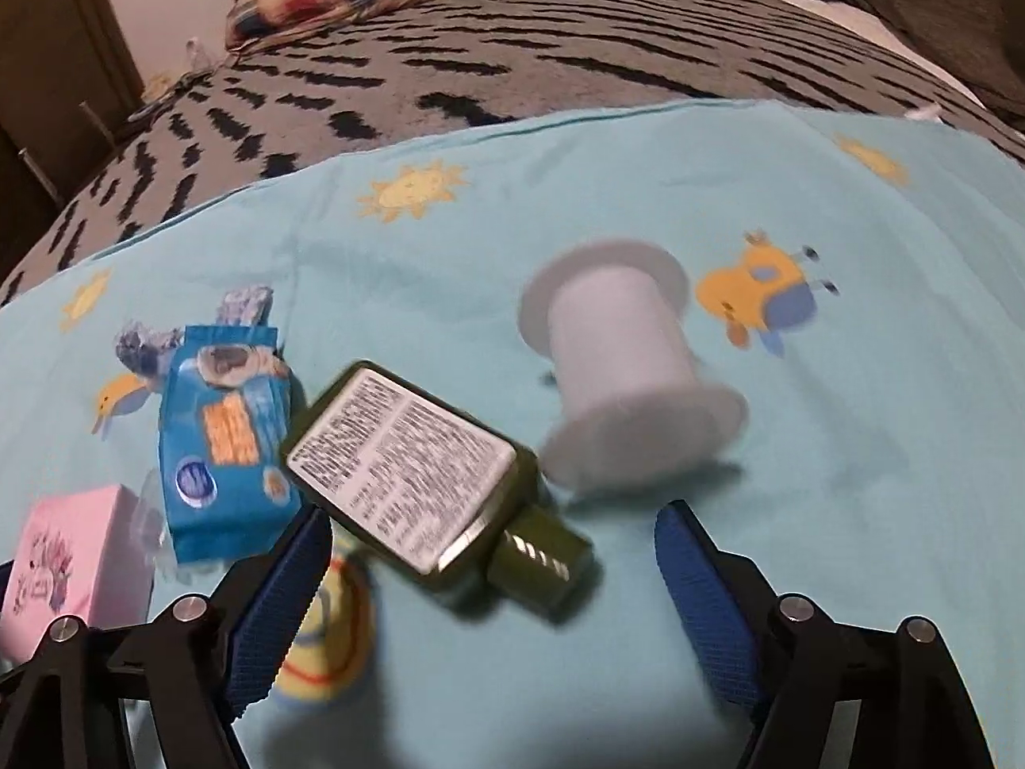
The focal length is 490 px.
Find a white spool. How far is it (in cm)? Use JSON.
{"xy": [626, 371], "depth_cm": 9.6}
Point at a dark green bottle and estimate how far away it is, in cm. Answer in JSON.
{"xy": [428, 482], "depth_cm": 10.8}
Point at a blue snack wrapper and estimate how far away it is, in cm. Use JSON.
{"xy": [225, 442], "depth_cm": 13.1}
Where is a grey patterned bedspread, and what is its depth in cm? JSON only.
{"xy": [491, 61], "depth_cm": 40.6}
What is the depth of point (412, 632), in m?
0.109
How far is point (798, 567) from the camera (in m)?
0.095
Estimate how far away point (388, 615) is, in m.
0.113
